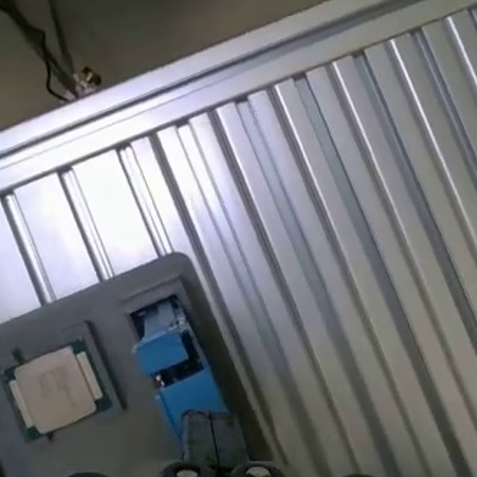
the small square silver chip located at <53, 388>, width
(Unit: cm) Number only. 5.0
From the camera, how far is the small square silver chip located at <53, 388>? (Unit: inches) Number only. 12.8
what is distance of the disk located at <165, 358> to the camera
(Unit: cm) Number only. 18.7
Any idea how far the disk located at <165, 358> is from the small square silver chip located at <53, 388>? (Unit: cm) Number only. 16.1
